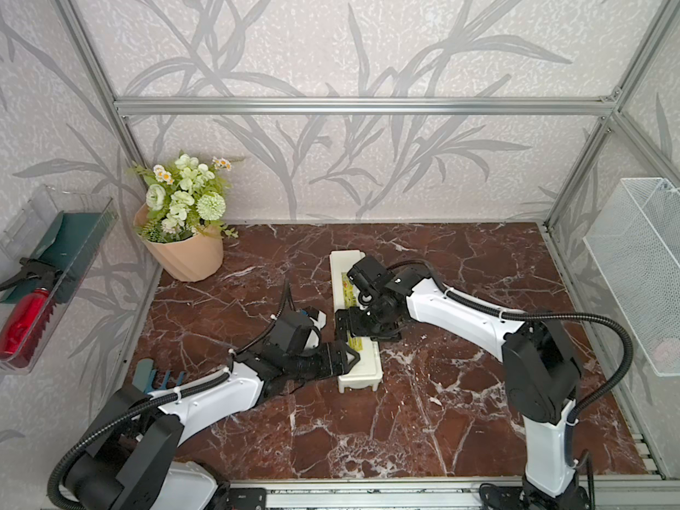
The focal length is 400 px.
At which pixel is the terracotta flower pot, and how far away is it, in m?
(199, 256), 0.970 m
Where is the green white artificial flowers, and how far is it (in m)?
(184, 201), 0.880 m
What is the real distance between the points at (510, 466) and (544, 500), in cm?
15.6
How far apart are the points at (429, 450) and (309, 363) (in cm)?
31.6
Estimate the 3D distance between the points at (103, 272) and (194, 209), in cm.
28.2
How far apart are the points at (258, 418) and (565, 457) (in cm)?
58.1
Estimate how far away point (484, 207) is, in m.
1.242
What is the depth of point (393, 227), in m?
1.225
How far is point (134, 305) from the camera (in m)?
1.099
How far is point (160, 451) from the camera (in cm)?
42.8
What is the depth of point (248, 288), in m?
1.086
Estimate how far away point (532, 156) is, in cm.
110.7
